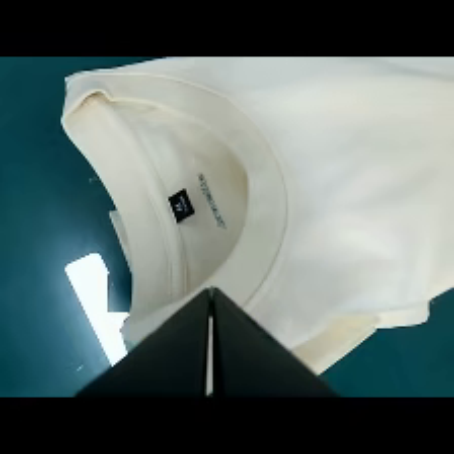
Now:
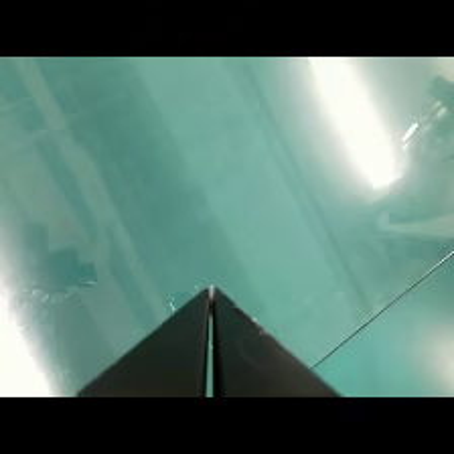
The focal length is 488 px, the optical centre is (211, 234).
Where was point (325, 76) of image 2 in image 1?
out of view
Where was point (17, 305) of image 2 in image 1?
out of view
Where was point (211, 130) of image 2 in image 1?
out of view
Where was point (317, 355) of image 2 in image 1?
out of view
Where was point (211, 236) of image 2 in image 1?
out of view
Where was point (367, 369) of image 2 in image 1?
out of view
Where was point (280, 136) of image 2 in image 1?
out of view
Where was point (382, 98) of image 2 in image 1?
out of view
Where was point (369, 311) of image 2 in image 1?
out of view
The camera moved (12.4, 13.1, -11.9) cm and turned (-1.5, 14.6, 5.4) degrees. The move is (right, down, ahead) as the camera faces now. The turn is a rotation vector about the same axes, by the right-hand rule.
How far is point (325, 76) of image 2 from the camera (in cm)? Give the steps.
In image 1: out of view, so can't triangulate
Depth by eye ≈ 58.3 cm
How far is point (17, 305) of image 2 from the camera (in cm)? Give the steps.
In image 1: out of view, so can't triangulate
Depth by eye ≈ 44.8 cm
